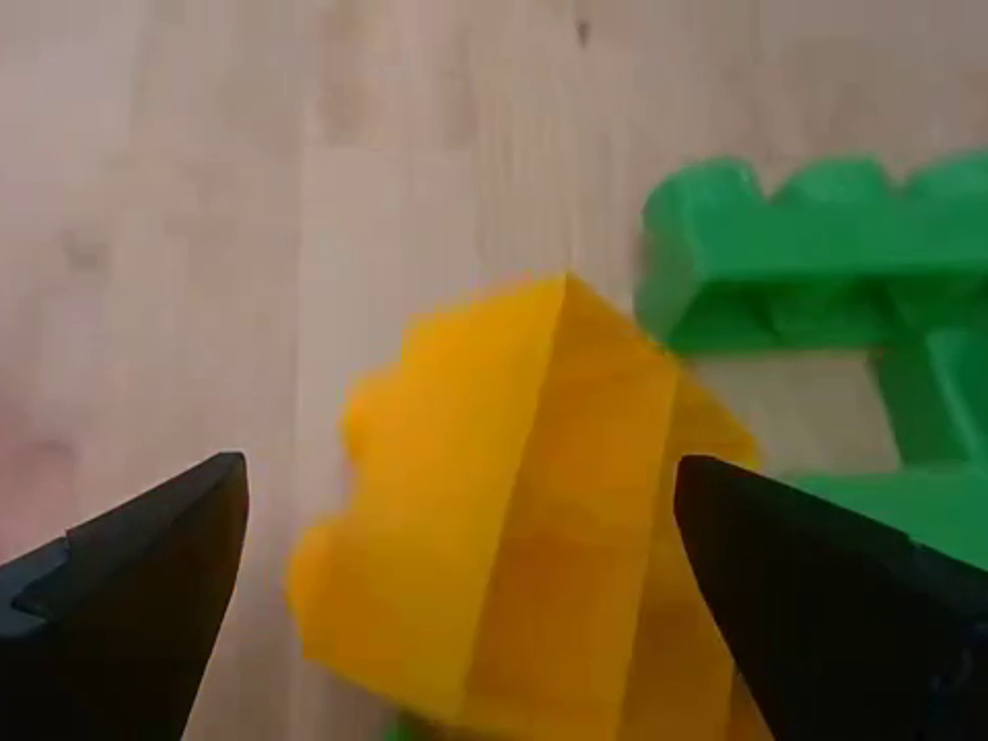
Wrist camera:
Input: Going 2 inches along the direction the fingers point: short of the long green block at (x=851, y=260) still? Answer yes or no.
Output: no
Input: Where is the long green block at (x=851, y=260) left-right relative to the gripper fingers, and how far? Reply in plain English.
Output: Something like 2.9 inches right.
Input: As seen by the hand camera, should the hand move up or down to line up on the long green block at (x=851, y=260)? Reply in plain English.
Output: Shift up, then it points at the long green block at (x=851, y=260).
